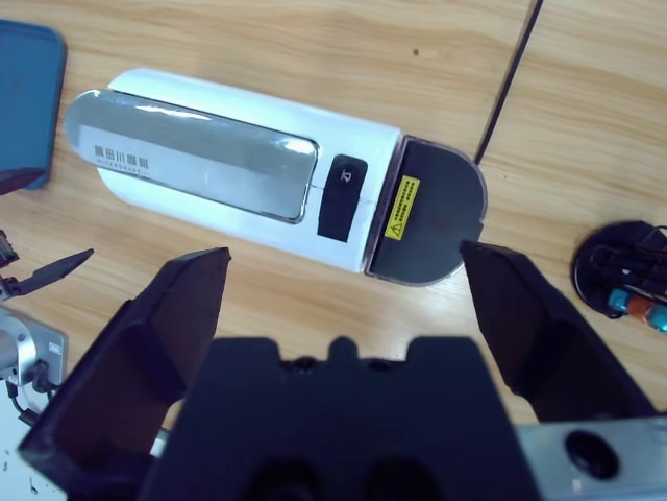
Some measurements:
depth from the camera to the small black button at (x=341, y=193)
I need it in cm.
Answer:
17.6 centimetres
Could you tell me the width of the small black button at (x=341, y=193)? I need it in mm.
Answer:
20 millimetres
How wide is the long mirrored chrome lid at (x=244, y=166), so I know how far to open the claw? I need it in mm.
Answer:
49 millimetres
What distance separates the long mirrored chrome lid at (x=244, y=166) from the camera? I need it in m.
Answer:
0.185 metres
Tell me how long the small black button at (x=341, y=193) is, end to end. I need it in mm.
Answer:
46 millimetres
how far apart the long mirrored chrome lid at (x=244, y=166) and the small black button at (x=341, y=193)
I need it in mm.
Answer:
62 millimetres
